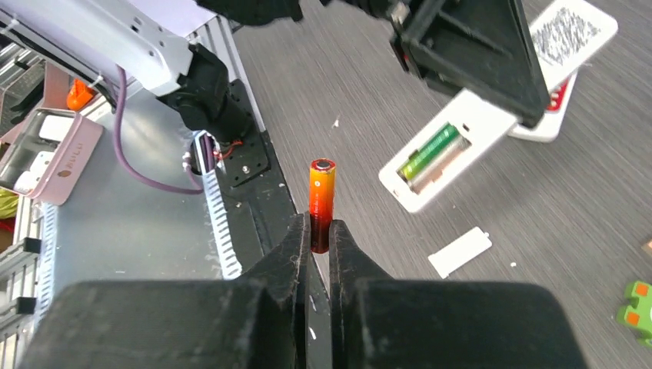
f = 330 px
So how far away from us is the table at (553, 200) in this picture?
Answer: 330 mm
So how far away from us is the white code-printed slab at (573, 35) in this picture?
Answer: 179 mm
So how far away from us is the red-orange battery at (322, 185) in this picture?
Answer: 128 mm
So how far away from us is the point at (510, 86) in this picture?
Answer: 182 mm
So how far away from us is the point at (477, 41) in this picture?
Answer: 189 mm
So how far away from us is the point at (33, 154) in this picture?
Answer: 730 mm
